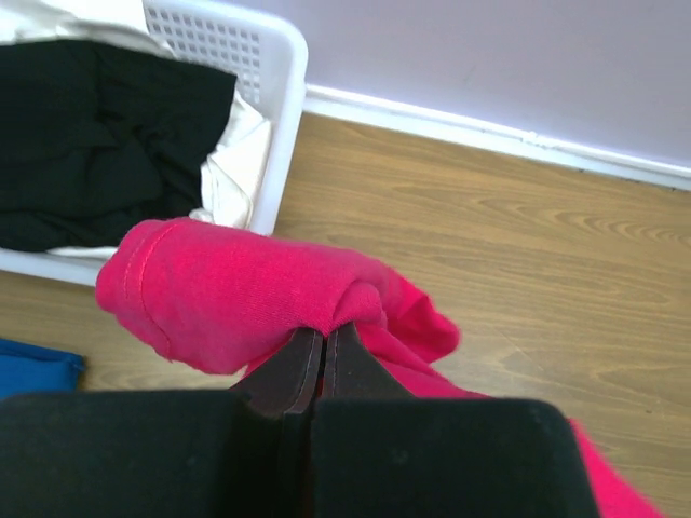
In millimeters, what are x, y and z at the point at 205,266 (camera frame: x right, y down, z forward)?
(-43, 1, 127)

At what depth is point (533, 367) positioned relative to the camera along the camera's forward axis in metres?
0.44

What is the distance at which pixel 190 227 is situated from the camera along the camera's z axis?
0.14m

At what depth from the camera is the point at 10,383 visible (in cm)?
34.8

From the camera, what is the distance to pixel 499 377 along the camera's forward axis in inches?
16.90

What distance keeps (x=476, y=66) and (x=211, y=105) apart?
0.27 m

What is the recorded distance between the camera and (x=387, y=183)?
1.531 feet

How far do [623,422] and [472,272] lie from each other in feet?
0.71

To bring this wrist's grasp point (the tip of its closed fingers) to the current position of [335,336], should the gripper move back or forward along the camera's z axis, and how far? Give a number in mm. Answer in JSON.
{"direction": "back", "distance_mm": 37}

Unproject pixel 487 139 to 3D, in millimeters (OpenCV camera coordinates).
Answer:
(164, -147, 497)

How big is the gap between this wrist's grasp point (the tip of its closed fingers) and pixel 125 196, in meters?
0.29

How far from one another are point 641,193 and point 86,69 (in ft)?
1.99

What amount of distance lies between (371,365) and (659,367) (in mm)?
496

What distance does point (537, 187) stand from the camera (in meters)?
0.49

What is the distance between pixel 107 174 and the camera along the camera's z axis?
35.7 centimetres

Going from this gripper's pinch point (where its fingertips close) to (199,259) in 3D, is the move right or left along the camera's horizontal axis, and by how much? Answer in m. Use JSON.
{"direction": "left", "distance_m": 0.039}

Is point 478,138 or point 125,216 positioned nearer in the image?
point 125,216

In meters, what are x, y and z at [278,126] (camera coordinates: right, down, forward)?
(-0.060, -0.117, 0.360)

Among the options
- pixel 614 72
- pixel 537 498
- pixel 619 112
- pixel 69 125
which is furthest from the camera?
pixel 619 112

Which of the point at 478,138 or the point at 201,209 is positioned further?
the point at 478,138

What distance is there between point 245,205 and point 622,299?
41.6 centimetres

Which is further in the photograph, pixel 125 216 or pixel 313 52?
pixel 313 52

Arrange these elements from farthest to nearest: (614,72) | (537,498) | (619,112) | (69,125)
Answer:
(619,112), (614,72), (69,125), (537,498)

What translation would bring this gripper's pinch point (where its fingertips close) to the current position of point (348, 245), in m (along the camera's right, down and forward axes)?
(0.006, -0.038, 0.295)

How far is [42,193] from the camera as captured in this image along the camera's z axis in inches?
13.49

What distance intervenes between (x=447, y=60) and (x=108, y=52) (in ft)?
1.06

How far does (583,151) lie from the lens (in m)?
0.51
